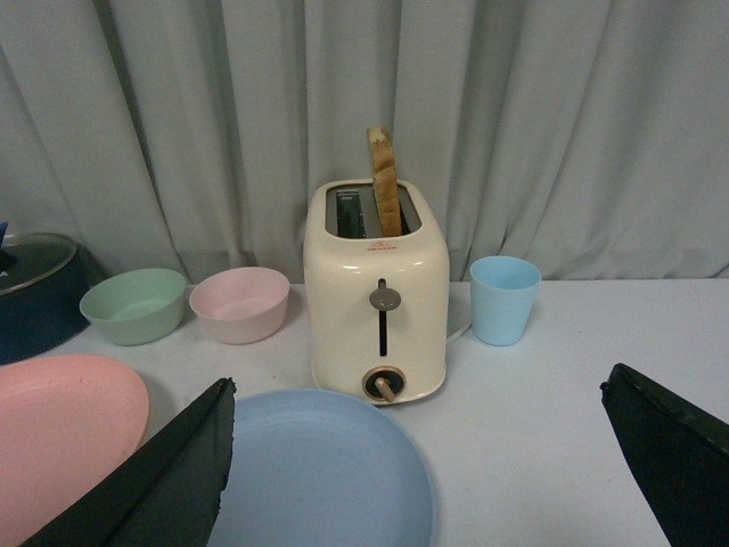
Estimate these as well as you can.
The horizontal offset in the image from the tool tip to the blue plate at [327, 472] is 4.0 centimetres left.
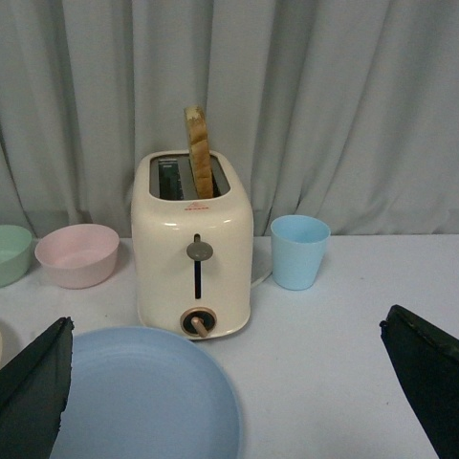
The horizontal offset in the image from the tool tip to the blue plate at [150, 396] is 4.0 centimetres left.
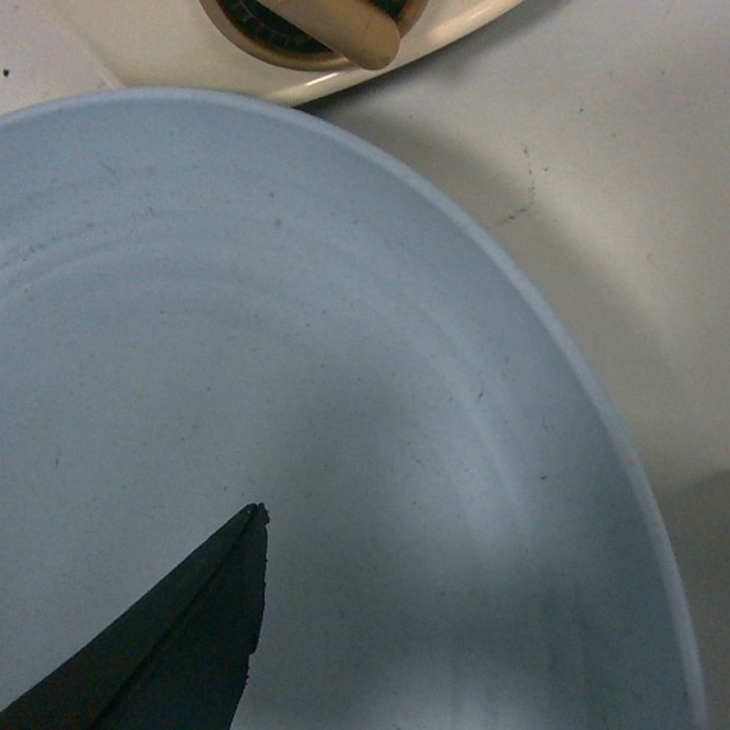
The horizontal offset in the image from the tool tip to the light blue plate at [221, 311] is 5.6 centimetres left.
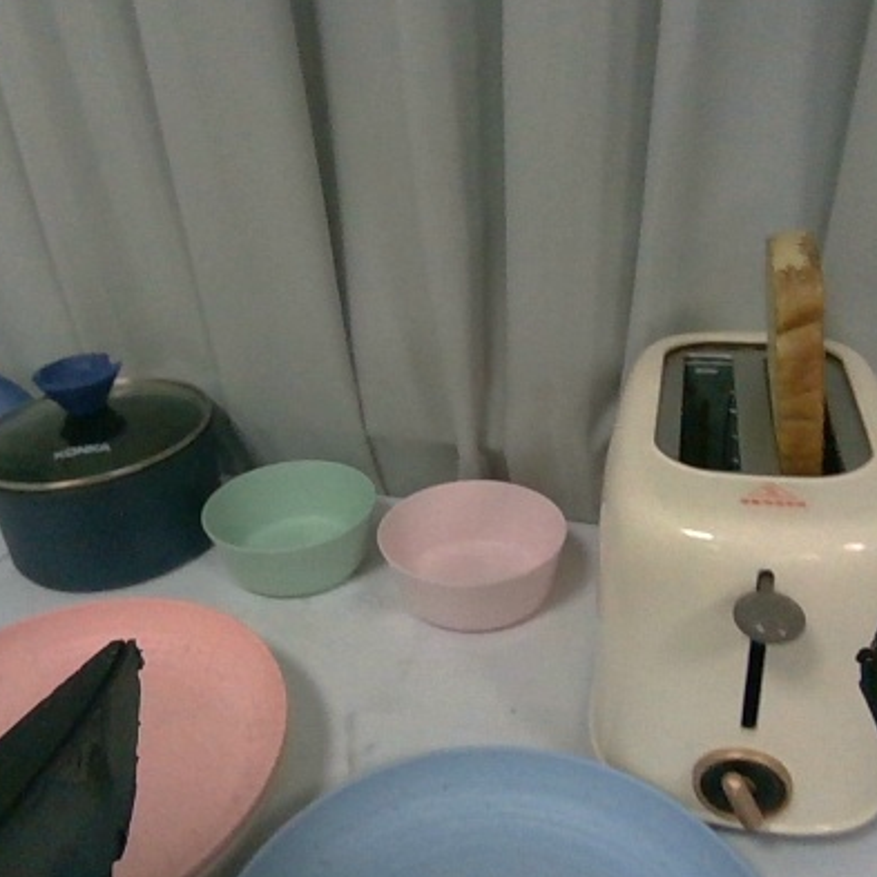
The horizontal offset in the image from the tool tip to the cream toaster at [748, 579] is 12.4 centimetres right.
